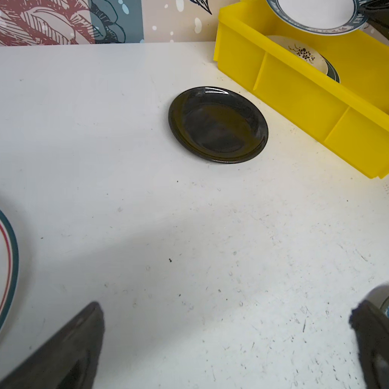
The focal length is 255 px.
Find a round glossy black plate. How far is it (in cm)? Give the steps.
Location: (218, 125)
Opposite edges: (171, 102), (263, 148)
Size in the image = sqrt((263 - 171)**2 + (148 - 102)**2) = 103 px
Physical size ~ 14.9 cm
Depth = focal length * physical size / size in the image = 255 * 14.9 / 103 = 36.9 cm
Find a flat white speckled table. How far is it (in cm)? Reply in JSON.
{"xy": [141, 229], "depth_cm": 27.4}
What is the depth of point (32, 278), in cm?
22.5
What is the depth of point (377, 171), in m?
0.40
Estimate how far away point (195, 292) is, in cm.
25.1
